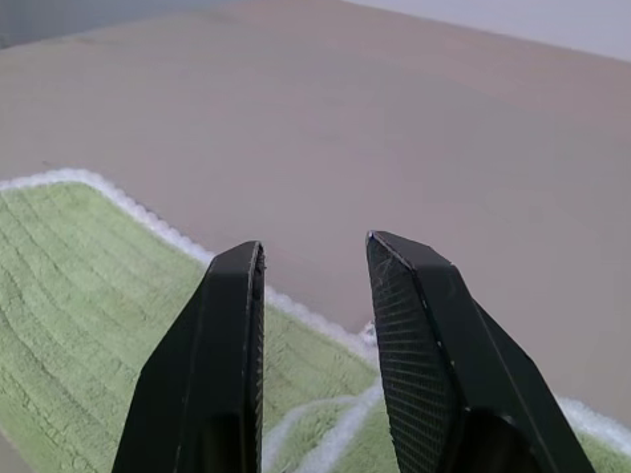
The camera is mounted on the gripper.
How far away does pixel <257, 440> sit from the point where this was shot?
0.063 meters
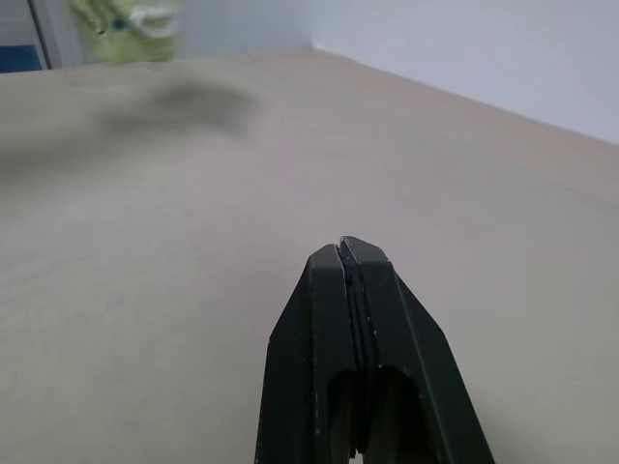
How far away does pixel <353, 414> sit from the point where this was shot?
0.063 meters
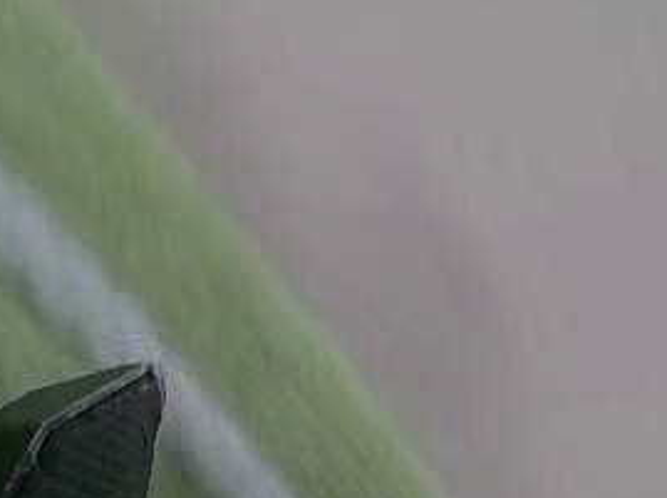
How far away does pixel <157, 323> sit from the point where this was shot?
0.139 meters
